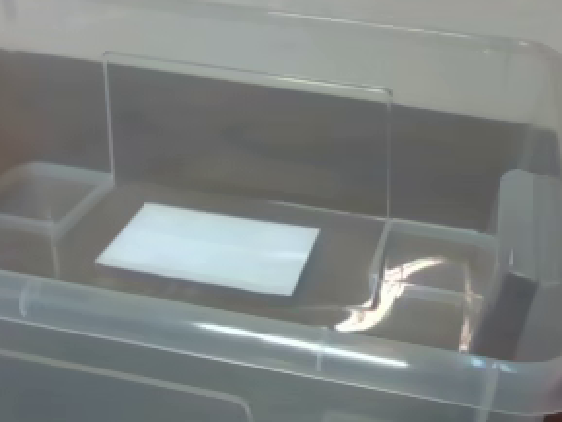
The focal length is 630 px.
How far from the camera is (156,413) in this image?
0.694 feet

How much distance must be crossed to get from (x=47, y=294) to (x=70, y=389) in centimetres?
5.3

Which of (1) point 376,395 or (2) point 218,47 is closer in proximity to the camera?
(1) point 376,395

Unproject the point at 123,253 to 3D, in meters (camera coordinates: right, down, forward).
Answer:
(-0.097, 0.028, 0.420)

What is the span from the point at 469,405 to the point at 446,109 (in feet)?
0.893

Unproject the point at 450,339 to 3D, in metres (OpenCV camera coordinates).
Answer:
(0.095, 0.072, 0.342)

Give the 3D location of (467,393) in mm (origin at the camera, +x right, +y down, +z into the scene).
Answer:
(46, 45, 149)

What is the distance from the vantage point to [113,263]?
411mm

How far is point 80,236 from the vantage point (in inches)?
17.29

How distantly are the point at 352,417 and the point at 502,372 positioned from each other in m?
0.051

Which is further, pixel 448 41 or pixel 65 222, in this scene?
pixel 65 222

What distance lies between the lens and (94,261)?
41.4 cm

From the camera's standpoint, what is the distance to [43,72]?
47.7cm

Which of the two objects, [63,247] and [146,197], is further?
[146,197]

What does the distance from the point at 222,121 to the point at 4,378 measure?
0.836ft

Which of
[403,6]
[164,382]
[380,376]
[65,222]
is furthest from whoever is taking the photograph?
[403,6]

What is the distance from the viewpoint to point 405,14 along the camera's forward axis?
0.581m

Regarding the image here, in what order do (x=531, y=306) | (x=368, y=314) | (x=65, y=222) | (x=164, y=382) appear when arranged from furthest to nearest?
(x=65, y=222), (x=368, y=314), (x=531, y=306), (x=164, y=382)

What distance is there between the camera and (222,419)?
7.93 inches

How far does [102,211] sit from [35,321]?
291 millimetres

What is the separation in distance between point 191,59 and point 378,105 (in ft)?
0.414

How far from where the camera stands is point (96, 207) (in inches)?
18.48

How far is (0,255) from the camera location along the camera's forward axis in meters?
0.422
